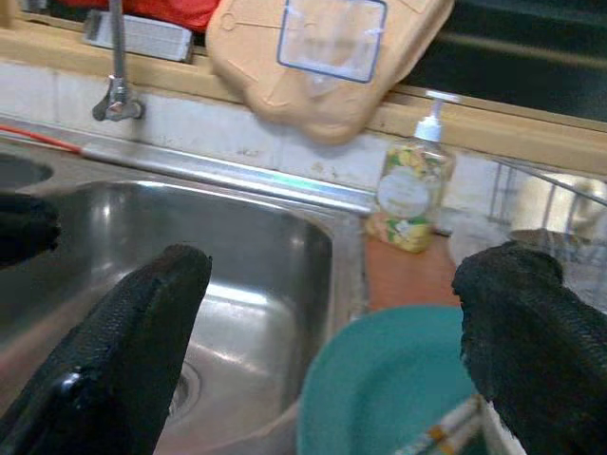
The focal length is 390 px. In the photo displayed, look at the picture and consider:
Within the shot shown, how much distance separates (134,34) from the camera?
586 millimetres

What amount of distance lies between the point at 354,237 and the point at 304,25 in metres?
0.275

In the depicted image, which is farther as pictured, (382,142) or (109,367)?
(382,142)

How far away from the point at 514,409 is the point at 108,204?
53.0cm

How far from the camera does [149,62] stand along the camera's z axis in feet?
1.910

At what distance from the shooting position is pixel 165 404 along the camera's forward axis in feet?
0.257

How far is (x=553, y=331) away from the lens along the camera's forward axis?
66 mm

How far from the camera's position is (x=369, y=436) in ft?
0.604

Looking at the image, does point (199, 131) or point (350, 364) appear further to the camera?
point (199, 131)

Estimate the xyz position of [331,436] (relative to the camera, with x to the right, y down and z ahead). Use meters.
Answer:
(0.013, 0.092, 0.169)

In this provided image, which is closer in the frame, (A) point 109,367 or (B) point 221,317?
(A) point 109,367

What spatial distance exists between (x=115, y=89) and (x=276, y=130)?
23.0 centimetres

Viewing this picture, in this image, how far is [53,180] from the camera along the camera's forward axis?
1.573 feet

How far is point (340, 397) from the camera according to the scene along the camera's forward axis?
191 millimetres

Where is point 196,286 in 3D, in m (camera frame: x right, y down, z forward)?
(-0.027, 0.015, 0.096)

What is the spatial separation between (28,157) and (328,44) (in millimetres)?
449

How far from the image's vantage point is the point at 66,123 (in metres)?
0.616

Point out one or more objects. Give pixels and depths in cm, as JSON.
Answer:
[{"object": "teal plate", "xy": [399, 380], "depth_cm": 22.1}]
